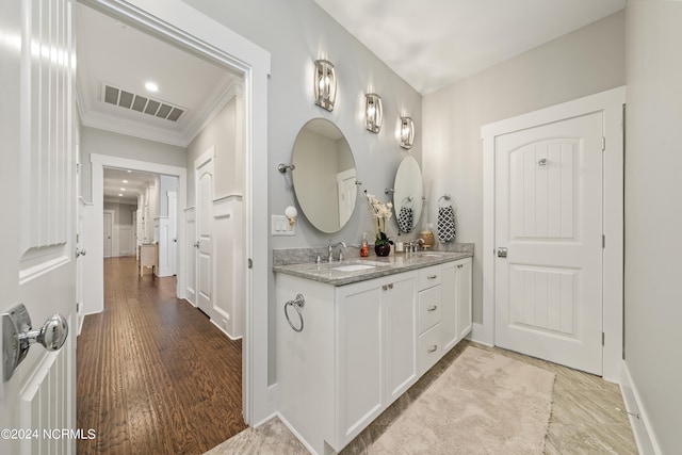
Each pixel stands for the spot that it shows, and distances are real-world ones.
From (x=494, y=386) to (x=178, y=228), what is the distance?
4.46 meters

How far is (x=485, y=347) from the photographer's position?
240cm

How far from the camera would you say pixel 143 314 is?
327cm

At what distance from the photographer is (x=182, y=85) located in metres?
2.74

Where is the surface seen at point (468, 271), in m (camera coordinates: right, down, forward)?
(1.23, 0.42, 2.46)

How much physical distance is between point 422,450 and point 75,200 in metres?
1.99

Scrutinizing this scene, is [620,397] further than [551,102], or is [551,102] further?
[551,102]

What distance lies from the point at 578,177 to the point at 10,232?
2970 millimetres

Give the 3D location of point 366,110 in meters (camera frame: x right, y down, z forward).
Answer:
(0.22, -1.05, 2.27)

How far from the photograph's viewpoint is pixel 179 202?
13.0 ft

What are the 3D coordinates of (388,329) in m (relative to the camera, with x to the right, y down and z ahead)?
(0.27, 0.58, 1.44)

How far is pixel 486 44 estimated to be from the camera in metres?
2.24

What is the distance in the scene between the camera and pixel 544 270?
7.18 feet

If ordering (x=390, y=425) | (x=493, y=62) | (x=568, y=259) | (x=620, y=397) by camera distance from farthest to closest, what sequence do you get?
1. (x=493, y=62)
2. (x=568, y=259)
3. (x=620, y=397)
4. (x=390, y=425)

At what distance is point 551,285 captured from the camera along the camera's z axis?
2.16 meters

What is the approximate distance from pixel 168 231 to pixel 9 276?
6.44 m

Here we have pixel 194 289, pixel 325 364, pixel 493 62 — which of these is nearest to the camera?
pixel 325 364

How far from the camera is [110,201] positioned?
10.7m

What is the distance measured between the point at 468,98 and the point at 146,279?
6808 mm

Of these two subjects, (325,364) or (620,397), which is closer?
(325,364)

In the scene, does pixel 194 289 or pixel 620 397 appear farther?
pixel 194 289

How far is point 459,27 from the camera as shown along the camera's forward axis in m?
2.07

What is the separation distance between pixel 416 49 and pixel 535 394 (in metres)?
2.89
